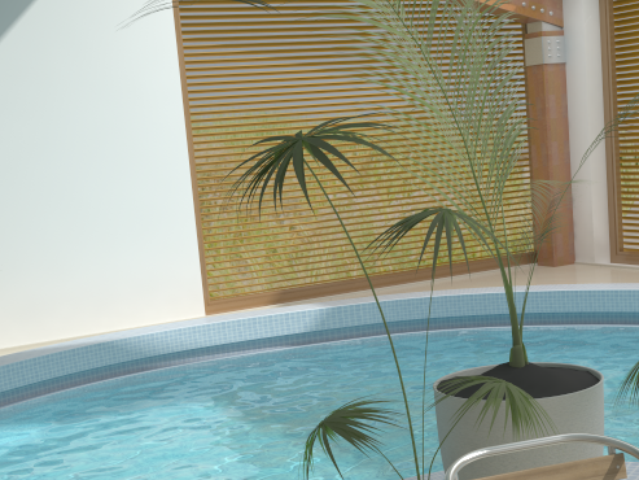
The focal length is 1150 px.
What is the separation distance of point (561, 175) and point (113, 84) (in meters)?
4.98

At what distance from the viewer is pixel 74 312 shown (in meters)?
10.4

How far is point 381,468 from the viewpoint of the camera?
6469 mm

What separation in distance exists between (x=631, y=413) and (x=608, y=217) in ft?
18.4

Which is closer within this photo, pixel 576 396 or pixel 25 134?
pixel 576 396

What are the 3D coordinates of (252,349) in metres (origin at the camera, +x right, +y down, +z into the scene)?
(-0.61, 1.00, 10.47)

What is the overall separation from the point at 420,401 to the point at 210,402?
1626mm

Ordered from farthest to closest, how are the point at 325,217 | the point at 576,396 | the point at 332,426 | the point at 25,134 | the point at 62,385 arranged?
the point at 325,217 > the point at 25,134 > the point at 62,385 > the point at 576,396 > the point at 332,426

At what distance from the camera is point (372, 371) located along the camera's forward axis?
916cm

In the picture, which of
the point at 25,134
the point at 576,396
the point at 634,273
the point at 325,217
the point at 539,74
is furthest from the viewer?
the point at 325,217

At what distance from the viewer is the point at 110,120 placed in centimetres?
1054

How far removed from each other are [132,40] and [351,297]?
324 centimetres

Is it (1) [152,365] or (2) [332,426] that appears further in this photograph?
(1) [152,365]

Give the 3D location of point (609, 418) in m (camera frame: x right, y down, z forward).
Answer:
(1.83, 1.12, 7.10)

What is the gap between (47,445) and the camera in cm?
772

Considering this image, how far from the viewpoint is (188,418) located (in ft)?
26.7

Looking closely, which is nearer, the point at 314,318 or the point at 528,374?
the point at 528,374

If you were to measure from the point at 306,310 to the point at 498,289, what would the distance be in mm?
1812

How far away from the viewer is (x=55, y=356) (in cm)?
940

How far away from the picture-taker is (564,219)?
12.6 m

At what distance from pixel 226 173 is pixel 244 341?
28.3ft

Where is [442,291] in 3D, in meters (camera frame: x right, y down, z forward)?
(1.18, 0.49, 10.93)

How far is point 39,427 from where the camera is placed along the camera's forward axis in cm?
826
